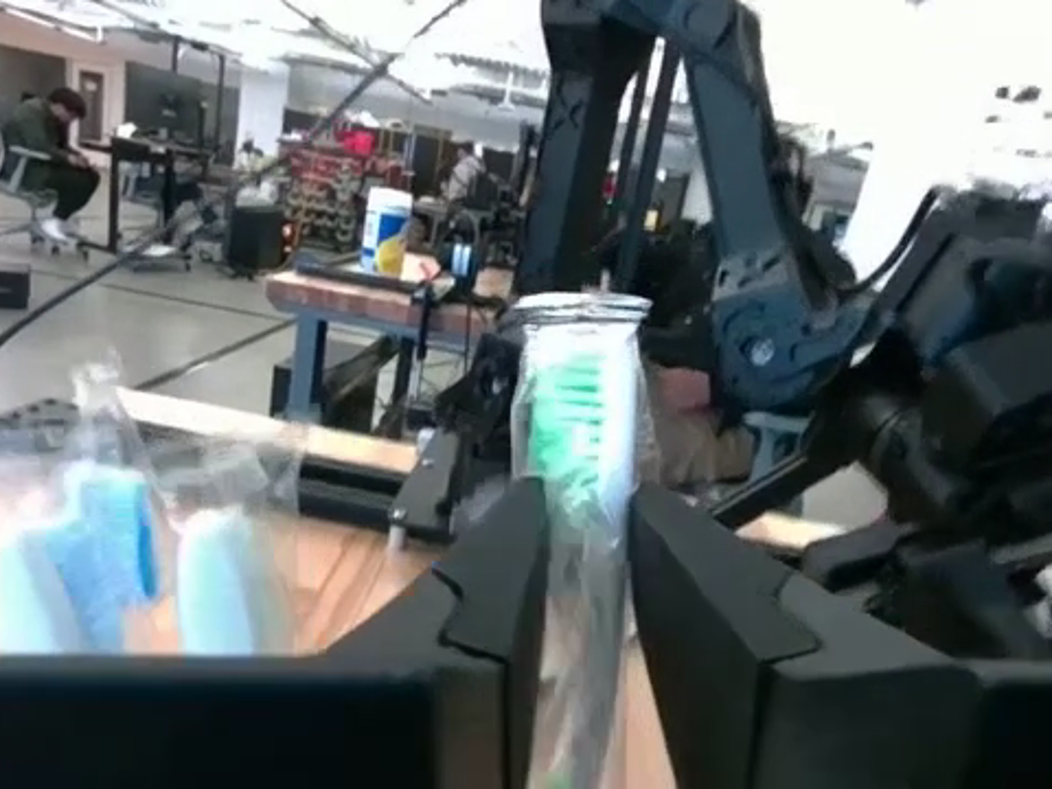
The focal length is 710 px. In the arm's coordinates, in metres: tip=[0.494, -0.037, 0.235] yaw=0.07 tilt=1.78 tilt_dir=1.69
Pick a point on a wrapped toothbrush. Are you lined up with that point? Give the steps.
Wrapped toothbrush: at (581, 474)
Going straight down, the gripper lands at: (589, 524)
Gap right in the image ~ -0.003 m
Gap up in the image ~ -0.004 m
Image right, in the arm's axes = (cos(yaw), sin(yaw)) = (cos(0.07), sin(0.07)) = (0.998, 0.070)
Image up, in the arm's axes = (-sin(yaw), cos(yaw)) = (-0.070, 0.998)
Move = gap right * image right + gap up * image up = -0.003 * (0.998, 0.070) + (-0.004) * (-0.070, 0.998) = (-0.003, -0.004) m
Goal = tip + move = (0.494, -0.037) + (-0.003, -0.004) = (0.491, -0.041) m
Distance to move = sqrt((-0.003)**2 + (-0.004)**2) = 0.005 m
Lined up (within 0.02 m)? 0.005 < 0.02, so yes
